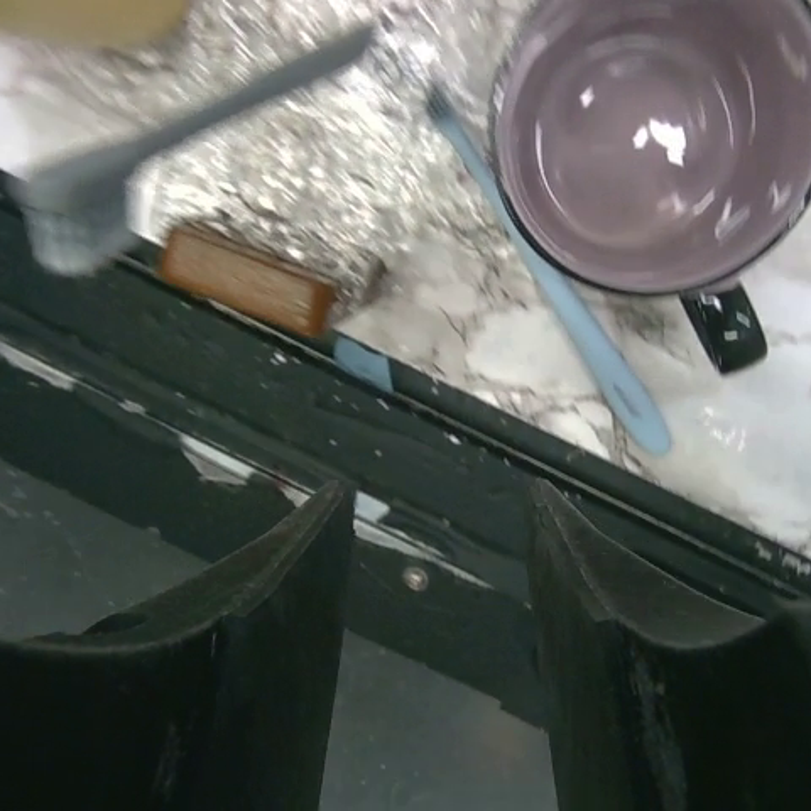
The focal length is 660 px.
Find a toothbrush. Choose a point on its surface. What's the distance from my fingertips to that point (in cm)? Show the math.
Where the fingertips would meet: at (438, 497), depth: about 14.9 cm
Toothbrush: at (622, 389), depth: about 28.6 cm
Ahead = object depth - fingertip depth = 28.6 - 14.9 = 13.7 cm
Right of the fingertips: about 7.4 cm
Down from the fingertips: about -2.8 cm
Straight-line distance = sqrt(ahead^2 + right^2 + down^2) = sqrt(13.7^2 + 7.4^2 + (-2.8)^2) = 15.8 cm
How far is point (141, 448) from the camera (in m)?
0.326
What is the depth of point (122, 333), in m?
0.311
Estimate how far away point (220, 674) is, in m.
0.070
